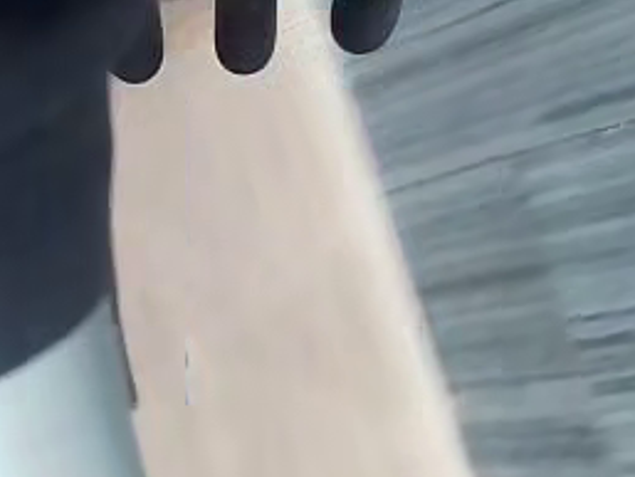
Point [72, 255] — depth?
Point [72, 255] is at a depth of 6.0 centimetres.
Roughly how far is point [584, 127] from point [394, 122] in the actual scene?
The segment joining point [584, 127] and point [394, 122] has a length of 14.5 centimetres.
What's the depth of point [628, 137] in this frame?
The distance between the lens and point [628, 137] is 61.5 centimetres.
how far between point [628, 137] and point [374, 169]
The estimated distance from point [374, 169] to point [628, 137] is 19.3 centimetres.
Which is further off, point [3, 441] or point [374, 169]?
Out of point [3, 441] and point [374, 169], the one further from the camera is point [374, 169].
